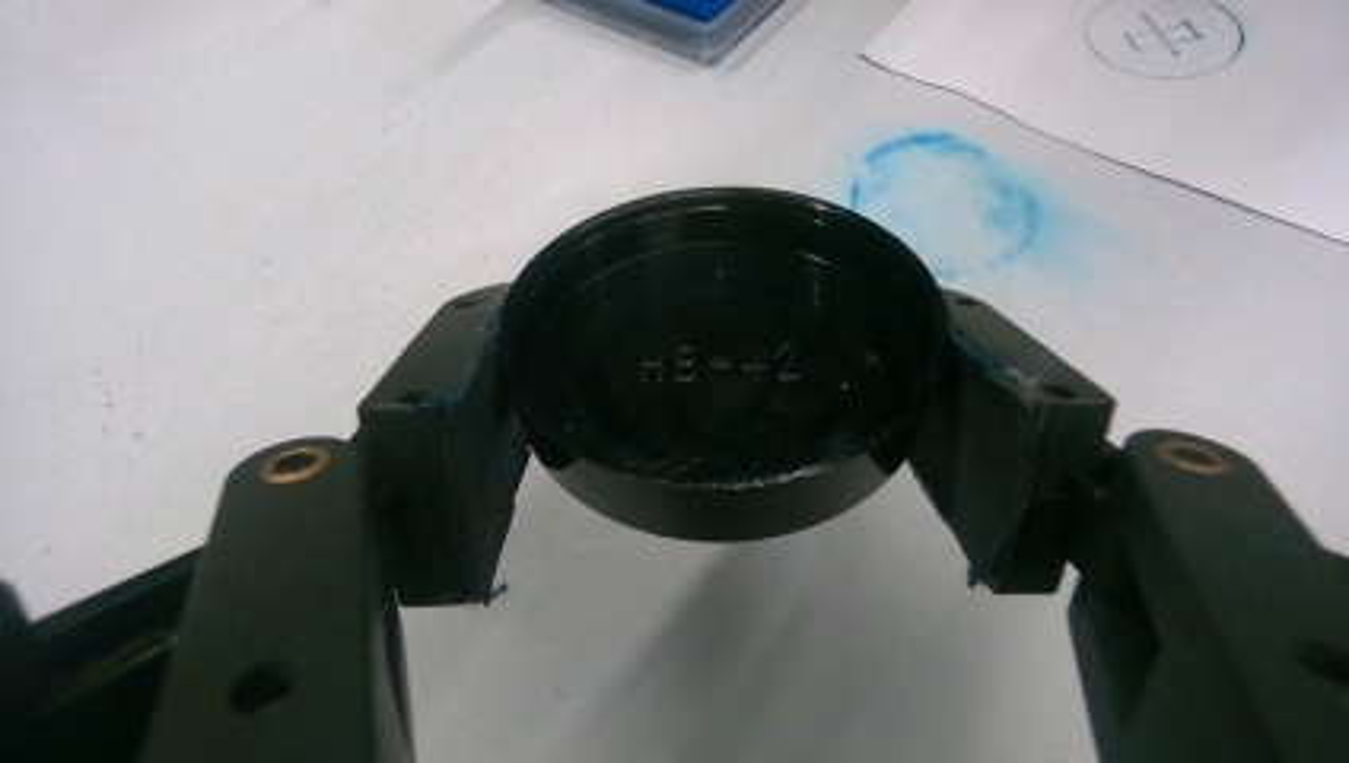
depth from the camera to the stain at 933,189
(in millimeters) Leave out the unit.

177

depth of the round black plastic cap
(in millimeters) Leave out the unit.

106

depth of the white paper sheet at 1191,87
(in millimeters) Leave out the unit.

183

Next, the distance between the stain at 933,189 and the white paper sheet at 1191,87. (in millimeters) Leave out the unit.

77

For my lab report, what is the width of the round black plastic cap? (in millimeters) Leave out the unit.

58

